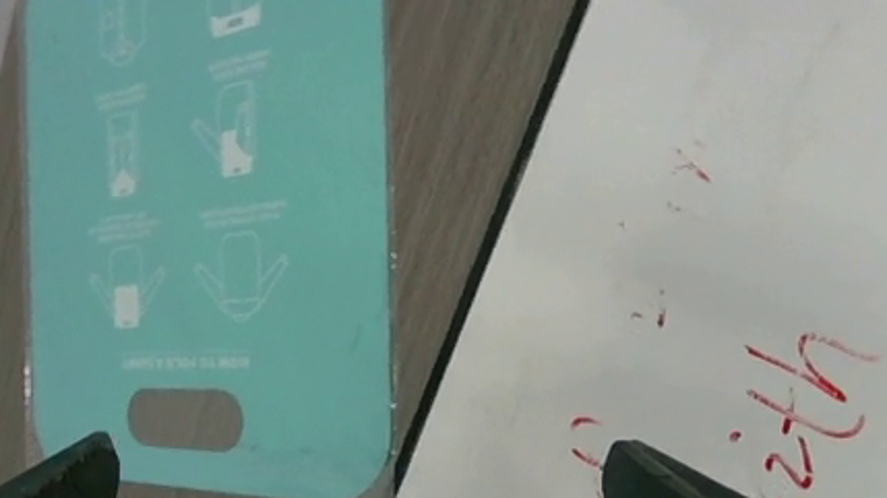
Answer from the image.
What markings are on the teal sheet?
It has white line drawings and small text showing how to fold a shirt.
How far does the whiteboard seen at (799, 162) sit to either side of the jaws in mm? Reply in plain English.
It's 139 mm right.
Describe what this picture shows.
A teal folding guide with a cut-out handle lies on a wood-grain surface next to a whiteboard with red writing, with two dark gripper tips at the bottom edge.
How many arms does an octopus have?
eight
What's the approach-axis offset to the whiteboard seen at (799, 162) from the fingertips in mm? Reply in plain English.
Roughly 133 mm ahead of the tips.
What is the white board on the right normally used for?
writing with erasable markers
